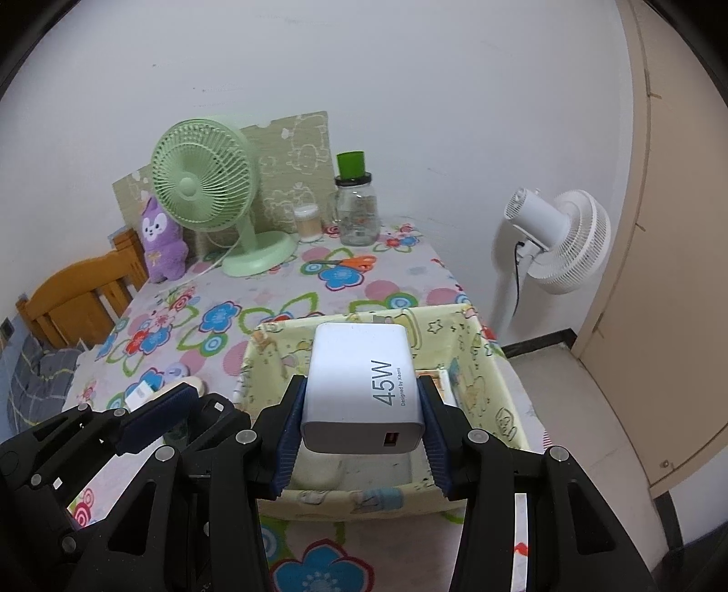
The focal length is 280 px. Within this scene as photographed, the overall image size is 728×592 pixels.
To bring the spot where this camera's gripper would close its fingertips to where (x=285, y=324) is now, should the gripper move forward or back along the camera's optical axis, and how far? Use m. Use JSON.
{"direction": "forward", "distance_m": 0.111}

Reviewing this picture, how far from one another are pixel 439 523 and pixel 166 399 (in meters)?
0.219

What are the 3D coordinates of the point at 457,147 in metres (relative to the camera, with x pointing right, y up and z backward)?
(0.233, 0.399, -0.570)

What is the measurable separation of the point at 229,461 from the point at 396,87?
681 millimetres

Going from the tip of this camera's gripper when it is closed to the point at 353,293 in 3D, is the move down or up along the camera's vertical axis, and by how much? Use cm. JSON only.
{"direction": "up", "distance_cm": 6.6}

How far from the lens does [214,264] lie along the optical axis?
56.4 centimetres

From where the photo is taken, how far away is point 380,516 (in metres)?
0.156

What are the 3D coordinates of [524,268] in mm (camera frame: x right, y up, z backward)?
(422, 112, -633)

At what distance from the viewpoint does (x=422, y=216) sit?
68.0cm

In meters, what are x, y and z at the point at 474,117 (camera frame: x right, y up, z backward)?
(0.274, 0.471, -0.520)

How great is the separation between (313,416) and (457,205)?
71.0 cm

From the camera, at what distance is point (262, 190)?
0.585m

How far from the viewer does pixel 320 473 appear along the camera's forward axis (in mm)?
203

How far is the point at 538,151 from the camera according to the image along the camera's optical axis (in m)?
0.574

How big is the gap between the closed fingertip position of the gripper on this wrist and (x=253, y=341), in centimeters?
13.5

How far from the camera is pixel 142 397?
274mm

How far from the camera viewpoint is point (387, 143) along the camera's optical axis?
555 millimetres

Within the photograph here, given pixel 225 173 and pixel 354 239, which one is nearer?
pixel 225 173

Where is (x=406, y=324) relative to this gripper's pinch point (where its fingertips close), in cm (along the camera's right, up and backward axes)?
(3.8, 2.6, -11.5)

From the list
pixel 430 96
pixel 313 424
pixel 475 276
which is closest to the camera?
pixel 313 424

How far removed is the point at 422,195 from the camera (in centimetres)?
64.4

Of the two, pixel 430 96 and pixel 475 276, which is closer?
pixel 430 96

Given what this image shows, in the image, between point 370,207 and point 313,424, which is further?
point 370,207

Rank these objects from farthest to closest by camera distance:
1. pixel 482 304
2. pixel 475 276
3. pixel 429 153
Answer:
pixel 482 304 > pixel 475 276 > pixel 429 153

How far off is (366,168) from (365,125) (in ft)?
0.350

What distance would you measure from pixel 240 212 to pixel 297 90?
312 mm

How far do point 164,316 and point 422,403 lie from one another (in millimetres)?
537
